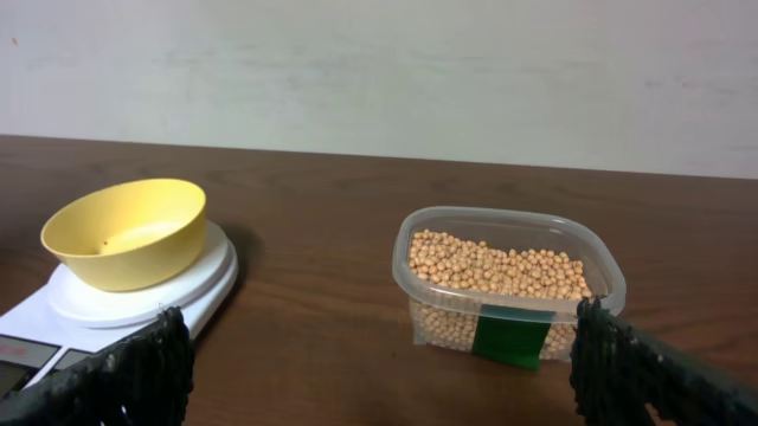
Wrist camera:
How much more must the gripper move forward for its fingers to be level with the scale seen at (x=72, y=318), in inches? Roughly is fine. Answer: 6 inches along the approach axis.
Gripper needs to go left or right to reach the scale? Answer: That's left.
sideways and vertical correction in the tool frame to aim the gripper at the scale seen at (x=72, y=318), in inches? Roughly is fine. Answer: The gripper should go 9 inches to the left and 5 inches down.
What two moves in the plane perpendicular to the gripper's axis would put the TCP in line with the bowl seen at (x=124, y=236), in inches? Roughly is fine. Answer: The sideways and vertical offset from the gripper's axis to the bowl seen at (x=124, y=236) is 9 inches to the left and 4 inches down.
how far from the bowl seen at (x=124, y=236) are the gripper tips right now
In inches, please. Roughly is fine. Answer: Something like 13 inches.
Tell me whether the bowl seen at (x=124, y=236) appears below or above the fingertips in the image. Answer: In the image, the bowl seen at (x=124, y=236) is above the fingertips.
